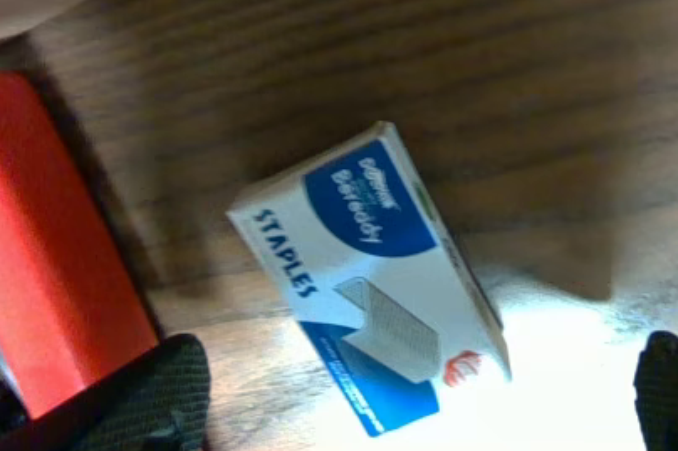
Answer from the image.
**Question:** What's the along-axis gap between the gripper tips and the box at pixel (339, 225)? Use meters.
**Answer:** That'd be 0.006 meters.

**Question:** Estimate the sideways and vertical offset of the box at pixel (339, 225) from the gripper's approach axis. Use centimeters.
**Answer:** It's 1.3 centimeters left and 2.7 centimeters up in the gripper's frame.

